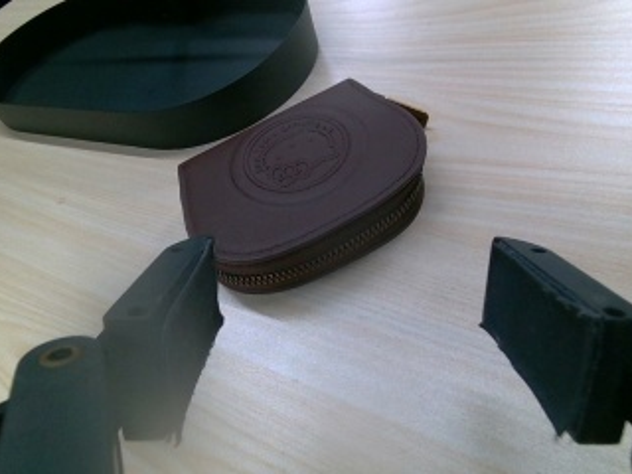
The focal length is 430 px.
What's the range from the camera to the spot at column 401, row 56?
About 10.1 inches.
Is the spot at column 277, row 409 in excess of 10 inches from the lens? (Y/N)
N.
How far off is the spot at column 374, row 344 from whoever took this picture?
About 6.2 inches.
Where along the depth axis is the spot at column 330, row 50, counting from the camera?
About 11.0 inches.
